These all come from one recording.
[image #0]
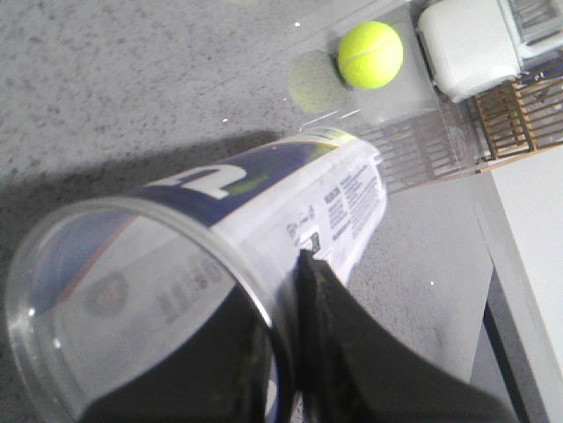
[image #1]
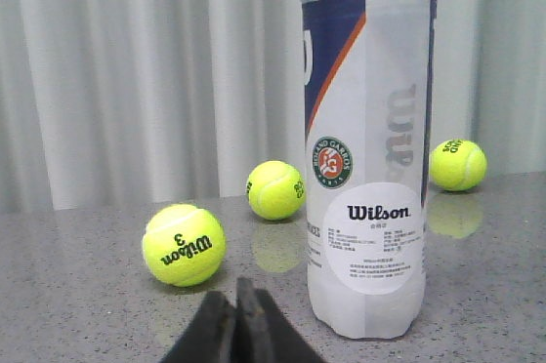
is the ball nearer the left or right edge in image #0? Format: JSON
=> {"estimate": "right"}
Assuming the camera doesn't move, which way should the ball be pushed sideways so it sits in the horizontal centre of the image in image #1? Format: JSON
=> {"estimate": "right"}
